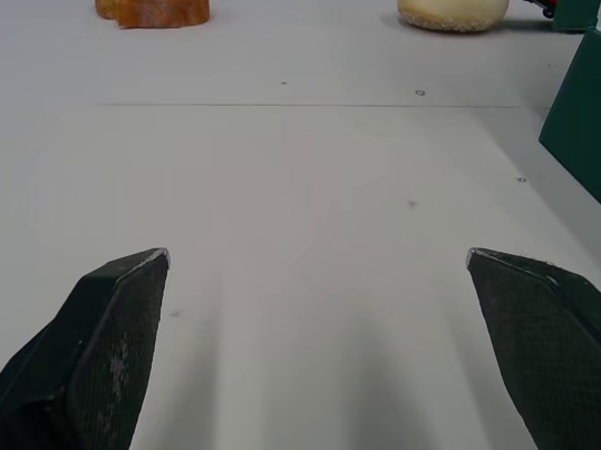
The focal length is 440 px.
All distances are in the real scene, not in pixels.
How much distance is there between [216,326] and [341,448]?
0.050 meters

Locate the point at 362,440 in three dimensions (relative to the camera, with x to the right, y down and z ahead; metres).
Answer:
(0.015, 0.053, 0.110)

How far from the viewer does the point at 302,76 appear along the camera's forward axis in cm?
29.2

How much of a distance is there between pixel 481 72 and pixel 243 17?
21.8 cm

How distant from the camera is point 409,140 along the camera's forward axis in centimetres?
23.0

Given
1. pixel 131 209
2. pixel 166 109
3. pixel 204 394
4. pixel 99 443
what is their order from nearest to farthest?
pixel 99 443
pixel 204 394
pixel 131 209
pixel 166 109

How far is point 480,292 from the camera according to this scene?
96 mm

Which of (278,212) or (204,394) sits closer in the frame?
(204,394)

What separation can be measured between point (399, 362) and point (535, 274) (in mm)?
60

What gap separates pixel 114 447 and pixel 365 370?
2.95 inches

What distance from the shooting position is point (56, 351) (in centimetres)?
5.9

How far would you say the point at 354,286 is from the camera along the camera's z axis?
150 mm

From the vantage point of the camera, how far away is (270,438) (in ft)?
0.358

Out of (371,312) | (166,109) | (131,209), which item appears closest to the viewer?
(371,312)

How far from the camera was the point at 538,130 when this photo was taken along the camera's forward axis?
0.809 feet

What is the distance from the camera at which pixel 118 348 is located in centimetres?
6.9

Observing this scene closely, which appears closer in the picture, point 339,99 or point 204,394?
point 204,394

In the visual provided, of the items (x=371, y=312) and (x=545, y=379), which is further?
(x=371, y=312)

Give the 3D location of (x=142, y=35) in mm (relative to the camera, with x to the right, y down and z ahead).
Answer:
(-129, -155, 350)

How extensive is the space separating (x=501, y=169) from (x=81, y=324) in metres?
0.200

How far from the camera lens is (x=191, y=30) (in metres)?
0.363

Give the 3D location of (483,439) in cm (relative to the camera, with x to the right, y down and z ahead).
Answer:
(4.5, 5.3, 11.2)

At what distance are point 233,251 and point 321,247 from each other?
1.27 inches
